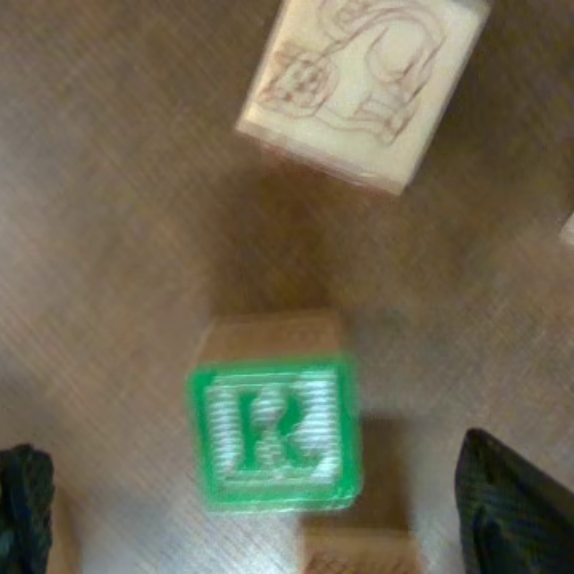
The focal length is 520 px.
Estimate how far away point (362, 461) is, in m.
0.130
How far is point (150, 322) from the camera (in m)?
0.129
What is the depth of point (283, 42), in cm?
8.4
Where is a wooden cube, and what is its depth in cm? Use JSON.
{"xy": [365, 56], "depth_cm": 8.3}
